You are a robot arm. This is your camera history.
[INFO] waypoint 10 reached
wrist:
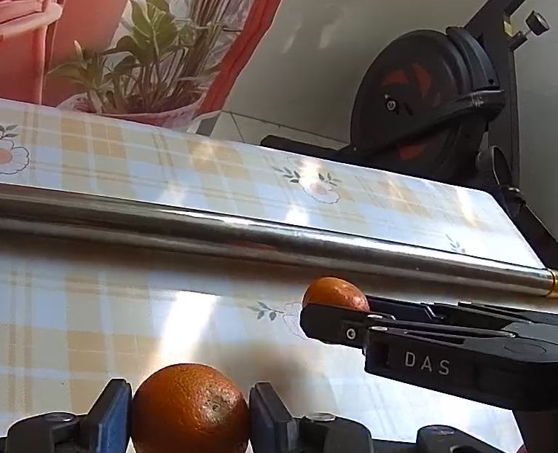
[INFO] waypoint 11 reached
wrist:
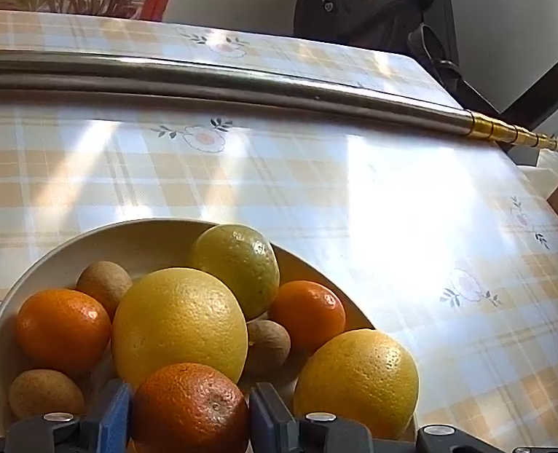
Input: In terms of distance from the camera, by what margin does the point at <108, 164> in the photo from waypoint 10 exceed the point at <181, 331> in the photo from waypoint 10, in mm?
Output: 81 mm
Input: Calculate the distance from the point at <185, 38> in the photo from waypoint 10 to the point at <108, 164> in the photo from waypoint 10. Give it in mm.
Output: 560 mm
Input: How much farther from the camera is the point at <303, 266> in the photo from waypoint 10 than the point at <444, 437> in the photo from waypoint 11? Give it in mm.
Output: 281 mm
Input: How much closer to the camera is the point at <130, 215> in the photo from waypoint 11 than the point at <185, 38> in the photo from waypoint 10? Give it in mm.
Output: 565 mm
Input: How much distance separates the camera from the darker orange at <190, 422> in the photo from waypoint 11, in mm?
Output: 126 mm
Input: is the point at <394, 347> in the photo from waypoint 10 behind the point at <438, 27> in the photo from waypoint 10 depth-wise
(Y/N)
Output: N
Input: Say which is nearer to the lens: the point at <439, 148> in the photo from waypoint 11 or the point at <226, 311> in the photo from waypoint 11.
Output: the point at <226, 311> in the photo from waypoint 11
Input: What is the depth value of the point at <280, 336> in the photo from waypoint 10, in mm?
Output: 326 mm
